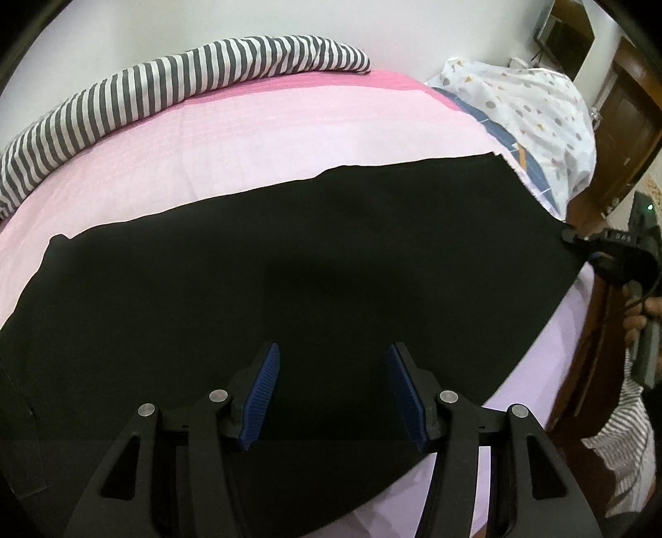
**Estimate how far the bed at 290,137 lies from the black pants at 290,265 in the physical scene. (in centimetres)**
17.5 cm

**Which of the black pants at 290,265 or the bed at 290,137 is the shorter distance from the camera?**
the black pants

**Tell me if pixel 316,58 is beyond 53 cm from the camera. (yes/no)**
no

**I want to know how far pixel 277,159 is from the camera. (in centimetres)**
22.3 cm

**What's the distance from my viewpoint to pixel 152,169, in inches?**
7.7 in

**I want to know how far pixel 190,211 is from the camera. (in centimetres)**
15.3 cm

